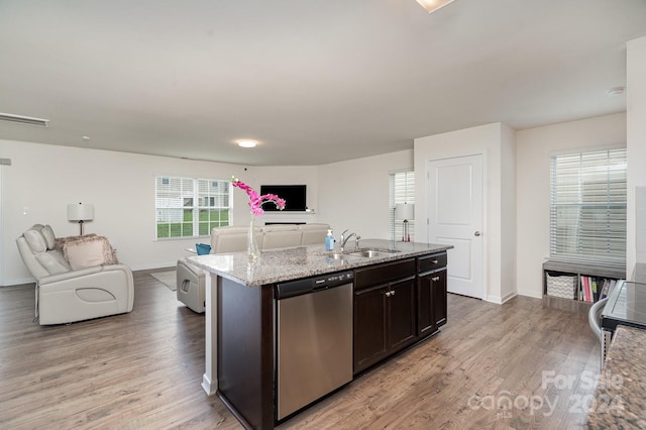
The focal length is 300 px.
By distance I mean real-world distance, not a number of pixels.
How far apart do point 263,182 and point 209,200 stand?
1.50 metres

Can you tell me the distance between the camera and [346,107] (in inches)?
141

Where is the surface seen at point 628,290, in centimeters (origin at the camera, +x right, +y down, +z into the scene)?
(151, 37, 149)

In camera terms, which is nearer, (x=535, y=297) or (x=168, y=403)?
(x=168, y=403)

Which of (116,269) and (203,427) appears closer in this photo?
(203,427)

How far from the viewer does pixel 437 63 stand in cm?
248

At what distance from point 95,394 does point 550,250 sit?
5.46 meters

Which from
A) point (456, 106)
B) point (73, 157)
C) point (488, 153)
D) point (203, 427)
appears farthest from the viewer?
point (73, 157)

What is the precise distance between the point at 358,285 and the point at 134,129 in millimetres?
4181

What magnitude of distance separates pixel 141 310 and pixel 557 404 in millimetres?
4380

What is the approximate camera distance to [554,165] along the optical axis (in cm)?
436

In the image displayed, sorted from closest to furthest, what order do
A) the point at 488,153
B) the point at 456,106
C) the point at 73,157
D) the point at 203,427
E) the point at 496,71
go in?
the point at 203,427 < the point at 496,71 < the point at 456,106 < the point at 488,153 < the point at 73,157

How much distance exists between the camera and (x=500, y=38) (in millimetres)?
2125

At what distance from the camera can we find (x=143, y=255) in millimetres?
6508

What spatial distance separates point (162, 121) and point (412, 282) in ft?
12.3

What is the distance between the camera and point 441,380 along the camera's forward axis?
2.33 metres

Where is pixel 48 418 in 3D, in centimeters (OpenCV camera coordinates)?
(-173, 128, 190)

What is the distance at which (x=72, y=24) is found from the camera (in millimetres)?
1967

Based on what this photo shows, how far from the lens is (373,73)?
2.67m

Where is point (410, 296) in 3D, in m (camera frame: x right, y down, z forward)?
(0.80, 0.74, 2.75)

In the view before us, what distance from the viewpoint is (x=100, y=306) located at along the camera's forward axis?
11.8 feet

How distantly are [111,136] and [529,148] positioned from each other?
21.6 feet

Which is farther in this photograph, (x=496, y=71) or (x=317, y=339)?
(x=496, y=71)
